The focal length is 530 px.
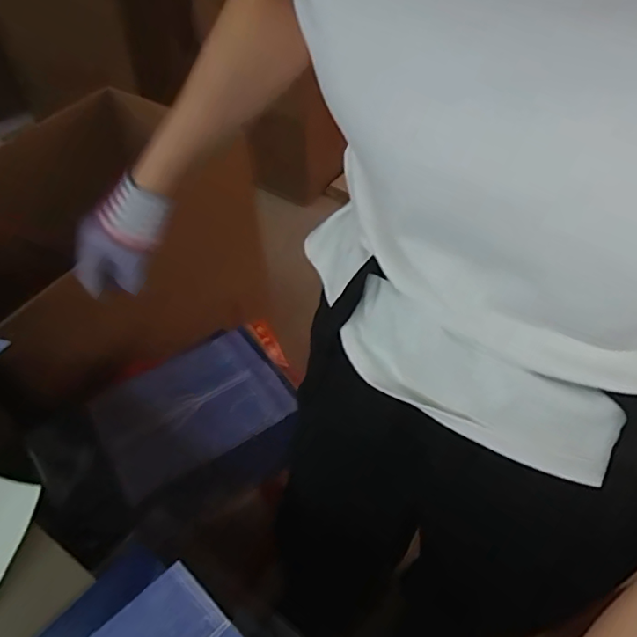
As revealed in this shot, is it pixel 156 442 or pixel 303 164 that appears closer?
pixel 156 442

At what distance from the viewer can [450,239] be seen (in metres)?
0.257

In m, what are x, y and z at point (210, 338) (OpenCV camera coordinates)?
(-0.195, 0.036, 0.970)

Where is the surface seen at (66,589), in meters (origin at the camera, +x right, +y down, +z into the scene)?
(-0.205, 0.220, 0.436)

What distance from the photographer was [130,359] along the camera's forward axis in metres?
1.013

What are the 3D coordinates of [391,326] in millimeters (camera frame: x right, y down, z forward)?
(51, 6, 373)

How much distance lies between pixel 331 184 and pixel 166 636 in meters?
1.927

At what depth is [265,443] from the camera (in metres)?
0.815

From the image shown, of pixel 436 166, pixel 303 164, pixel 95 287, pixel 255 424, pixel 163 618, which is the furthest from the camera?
pixel 303 164

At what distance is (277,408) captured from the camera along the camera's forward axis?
850 millimetres

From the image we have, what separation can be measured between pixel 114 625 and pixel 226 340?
55.8 centimetres

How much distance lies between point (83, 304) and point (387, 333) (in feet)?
2.199

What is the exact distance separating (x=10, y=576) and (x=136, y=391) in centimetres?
43.9

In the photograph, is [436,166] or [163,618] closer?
[436,166]

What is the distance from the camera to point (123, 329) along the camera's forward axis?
0.981 meters

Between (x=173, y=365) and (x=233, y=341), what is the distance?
109 millimetres

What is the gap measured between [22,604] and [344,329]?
0.343m

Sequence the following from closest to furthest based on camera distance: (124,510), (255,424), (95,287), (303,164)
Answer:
1. (95,287)
2. (124,510)
3. (255,424)
4. (303,164)

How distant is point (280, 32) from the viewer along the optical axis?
0.428 m

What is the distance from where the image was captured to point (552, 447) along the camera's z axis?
1.075 feet

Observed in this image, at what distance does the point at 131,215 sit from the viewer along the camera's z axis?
1.607 feet

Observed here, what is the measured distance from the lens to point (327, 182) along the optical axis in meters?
2.137

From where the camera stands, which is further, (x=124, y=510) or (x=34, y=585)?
(x=124, y=510)
